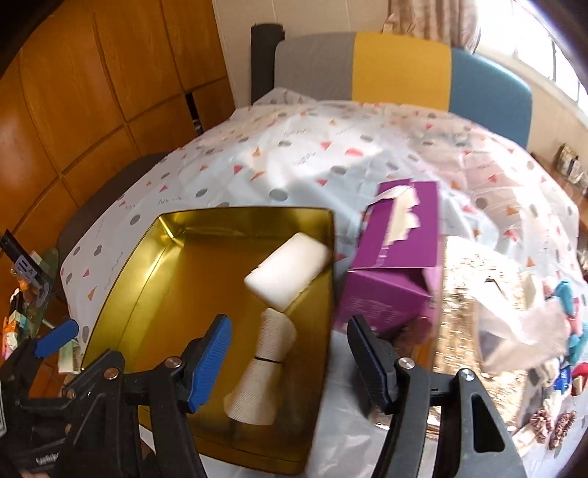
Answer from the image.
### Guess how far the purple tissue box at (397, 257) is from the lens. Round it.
roughly 0.12 metres

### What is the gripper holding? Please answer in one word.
Nothing

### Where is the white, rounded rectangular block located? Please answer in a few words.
Inside the open gold container

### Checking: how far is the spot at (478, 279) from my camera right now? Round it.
roughly 0.13 metres

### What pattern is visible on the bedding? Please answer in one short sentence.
The bedding is pale with small scattered multicoloured motifs.

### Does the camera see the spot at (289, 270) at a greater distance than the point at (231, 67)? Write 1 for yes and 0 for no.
0

